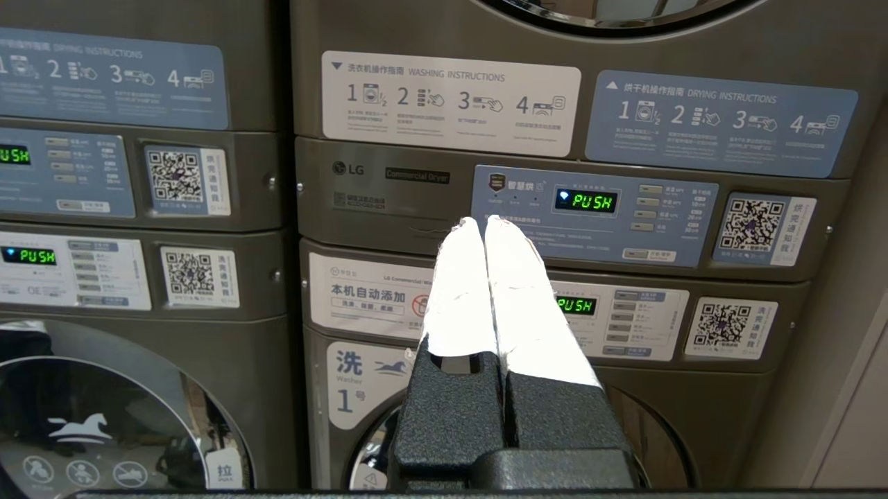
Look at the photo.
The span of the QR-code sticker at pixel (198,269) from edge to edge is 9.7 centimeters.
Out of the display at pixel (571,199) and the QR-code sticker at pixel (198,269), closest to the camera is the display.
